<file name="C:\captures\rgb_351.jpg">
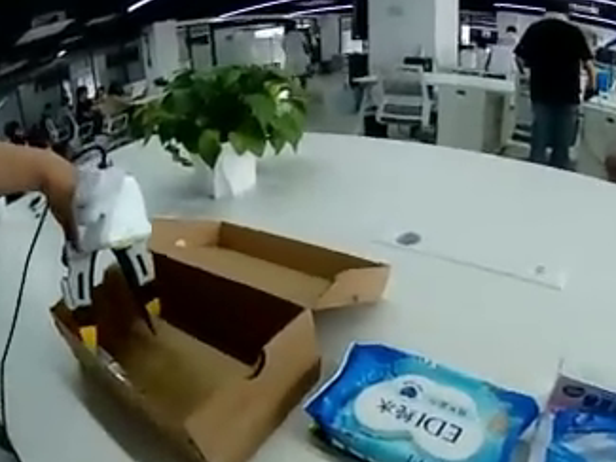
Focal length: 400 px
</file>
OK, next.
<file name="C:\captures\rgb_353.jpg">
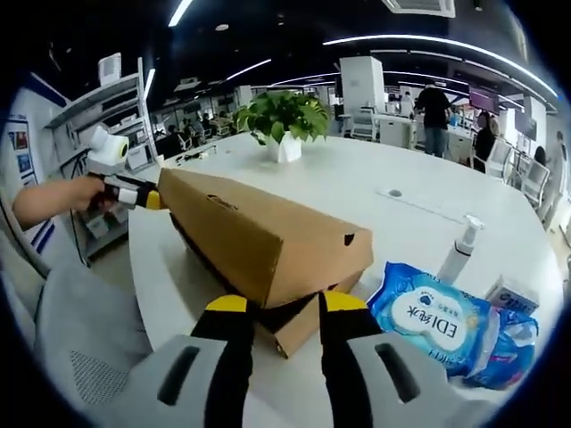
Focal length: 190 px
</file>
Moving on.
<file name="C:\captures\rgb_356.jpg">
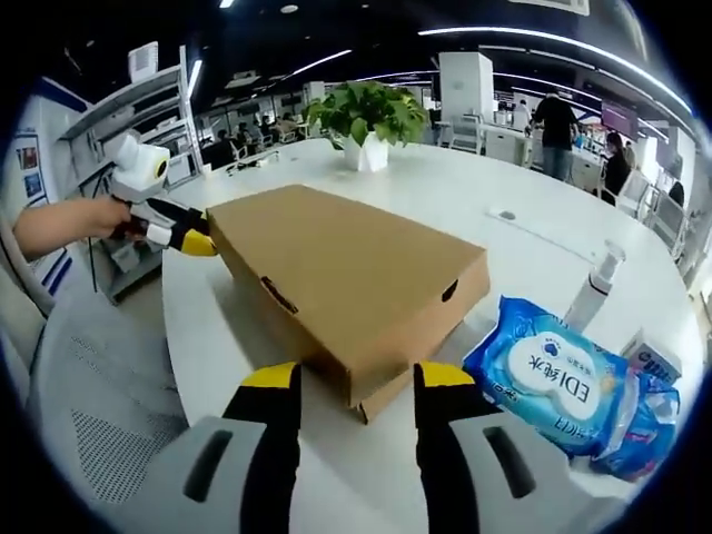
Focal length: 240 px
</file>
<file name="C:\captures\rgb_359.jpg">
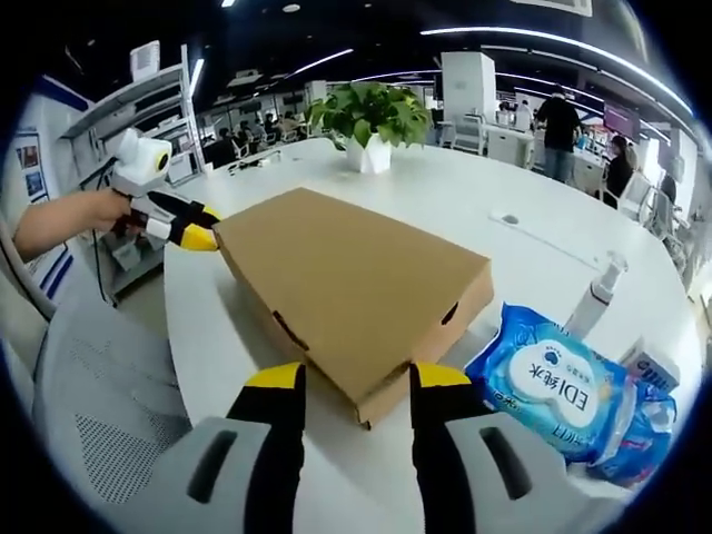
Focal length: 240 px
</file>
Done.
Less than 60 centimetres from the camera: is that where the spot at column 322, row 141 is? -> no
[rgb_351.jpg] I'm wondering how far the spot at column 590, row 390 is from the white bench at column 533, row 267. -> It comes to 29.2 centimetres.
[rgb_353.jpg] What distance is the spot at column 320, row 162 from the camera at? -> It's roughly 69.4 centimetres from the lens.
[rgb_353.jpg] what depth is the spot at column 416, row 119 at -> Looks like 207.7 centimetres.
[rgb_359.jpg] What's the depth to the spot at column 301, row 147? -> 133.5 centimetres.
